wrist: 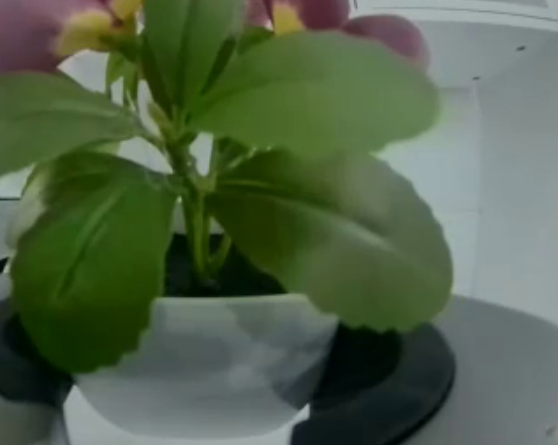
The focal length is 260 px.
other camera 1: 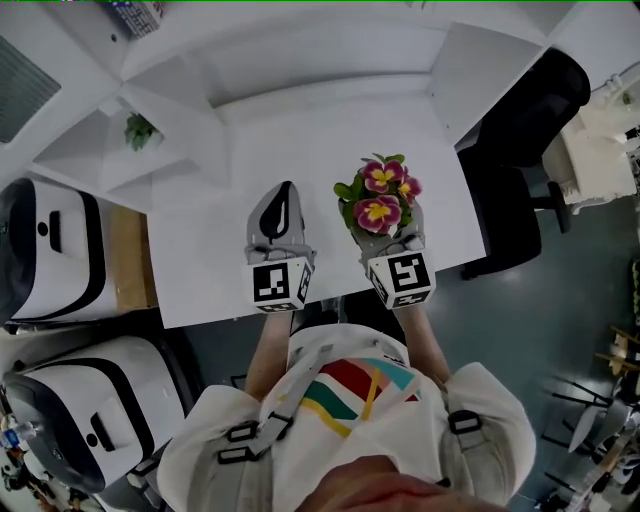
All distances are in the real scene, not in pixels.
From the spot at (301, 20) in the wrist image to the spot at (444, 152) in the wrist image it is 21 in.
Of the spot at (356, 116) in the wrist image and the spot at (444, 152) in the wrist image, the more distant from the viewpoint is the spot at (444, 152) in the wrist image.
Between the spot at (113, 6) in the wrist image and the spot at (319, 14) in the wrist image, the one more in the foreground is the spot at (113, 6) in the wrist image.
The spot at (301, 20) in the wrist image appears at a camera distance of 3 in.
